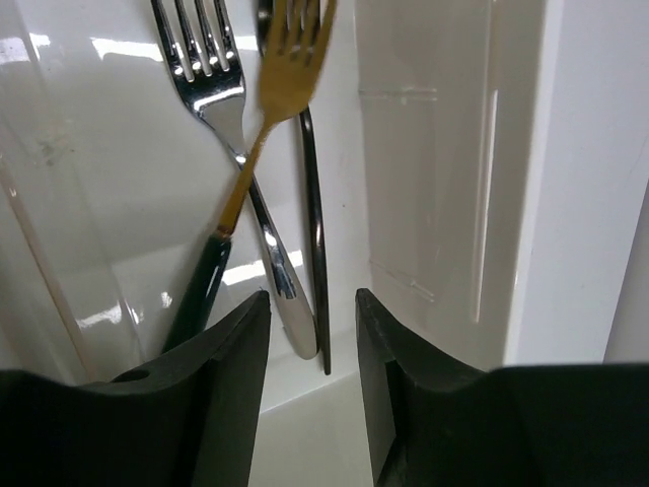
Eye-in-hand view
Q1. Which is the shorter reach from the fingertips, the silver fork located at (213,95) or the teal handle?
A1. The teal handle.

